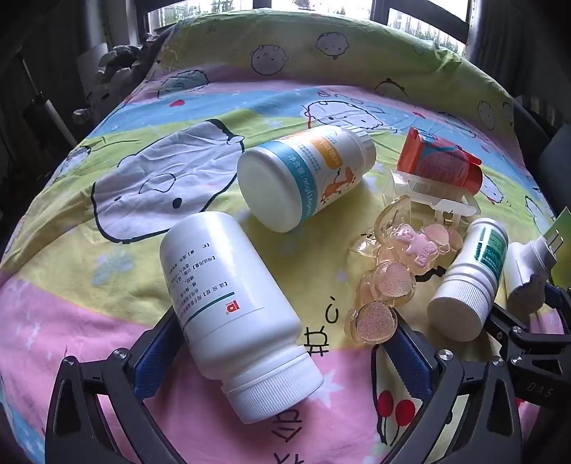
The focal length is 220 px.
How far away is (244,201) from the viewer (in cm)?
15.0

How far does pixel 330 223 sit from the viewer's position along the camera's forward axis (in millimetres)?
141

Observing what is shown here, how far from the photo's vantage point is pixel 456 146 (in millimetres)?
136

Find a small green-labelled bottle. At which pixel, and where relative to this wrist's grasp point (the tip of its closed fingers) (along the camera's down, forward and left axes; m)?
(468, 278), offset (-0.017, -0.050, -0.093)

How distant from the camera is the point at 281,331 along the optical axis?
6.6 cm

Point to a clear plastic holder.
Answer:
(432, 192)

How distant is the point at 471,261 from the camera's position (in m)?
0.09

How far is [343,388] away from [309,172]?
104 mm

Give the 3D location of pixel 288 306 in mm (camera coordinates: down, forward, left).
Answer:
(22, 76, -2)

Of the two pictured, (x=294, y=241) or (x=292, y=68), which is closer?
(x=294, y=241)

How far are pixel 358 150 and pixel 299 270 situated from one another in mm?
85

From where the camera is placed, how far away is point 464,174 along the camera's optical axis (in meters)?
0.13

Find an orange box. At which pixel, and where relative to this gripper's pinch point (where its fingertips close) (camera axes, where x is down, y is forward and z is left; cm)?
(439, 160), offset (-10.2, 0.5, -12.6)

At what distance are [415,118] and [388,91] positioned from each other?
0.460ft

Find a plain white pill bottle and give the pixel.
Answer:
(228, 299)

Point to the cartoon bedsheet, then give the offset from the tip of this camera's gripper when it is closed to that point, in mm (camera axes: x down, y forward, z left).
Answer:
(150, 271), offset (-18, -14, 81)

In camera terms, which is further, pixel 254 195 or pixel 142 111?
pixel 142 111

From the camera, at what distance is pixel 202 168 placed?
0.568ft

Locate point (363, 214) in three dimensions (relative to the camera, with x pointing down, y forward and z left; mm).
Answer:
(-21, 146, -56)

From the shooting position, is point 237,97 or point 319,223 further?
point 237,97

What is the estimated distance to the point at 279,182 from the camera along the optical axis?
10.1 centimetres

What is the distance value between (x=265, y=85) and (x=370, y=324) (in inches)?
15.92
